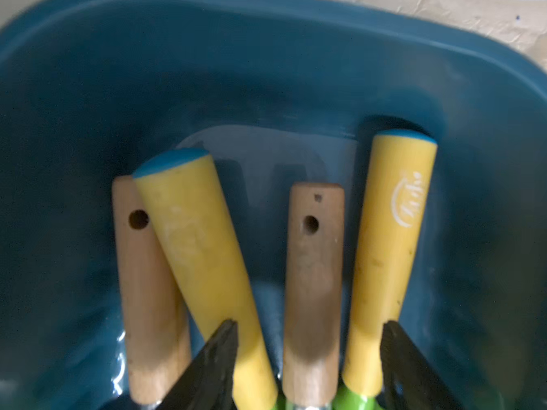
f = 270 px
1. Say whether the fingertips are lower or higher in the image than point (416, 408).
higher
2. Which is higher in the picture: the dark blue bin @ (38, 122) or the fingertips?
the dark blue bin @ (38, 122)
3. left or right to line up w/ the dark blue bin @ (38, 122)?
left
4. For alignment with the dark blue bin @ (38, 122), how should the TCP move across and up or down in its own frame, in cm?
7.0 centimeters to the left; 6.9 centimeters up
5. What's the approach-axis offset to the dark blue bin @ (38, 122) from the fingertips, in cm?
0.6 centimeters
